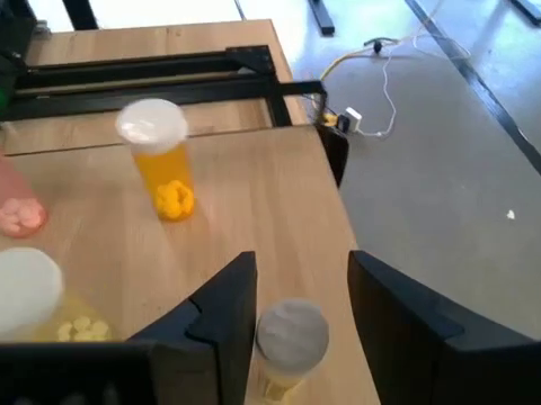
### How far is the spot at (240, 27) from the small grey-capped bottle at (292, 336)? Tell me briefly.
Looks like 0.56 m.

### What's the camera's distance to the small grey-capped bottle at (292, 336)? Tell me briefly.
It's roughly 0.09 m from the lens.

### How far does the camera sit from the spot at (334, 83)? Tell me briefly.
Its depth is about 1.84 m.

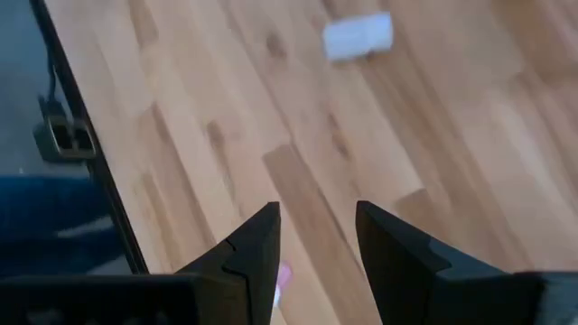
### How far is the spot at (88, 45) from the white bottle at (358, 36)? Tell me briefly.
Looks like 0.35 m.

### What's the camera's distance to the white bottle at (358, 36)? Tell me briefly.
It's roughly 0.27 m from the lens.

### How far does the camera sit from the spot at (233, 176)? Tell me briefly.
Its depth is about 0.32 m.

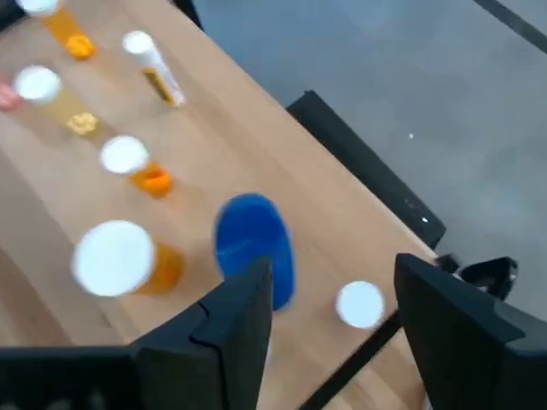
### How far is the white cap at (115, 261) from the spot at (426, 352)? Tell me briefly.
Looks like 0.19 m.

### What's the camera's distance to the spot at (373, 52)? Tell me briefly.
It's roughly 1.48 m from the lens.

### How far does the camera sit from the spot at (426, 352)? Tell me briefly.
Its depth is about 0.08 m.

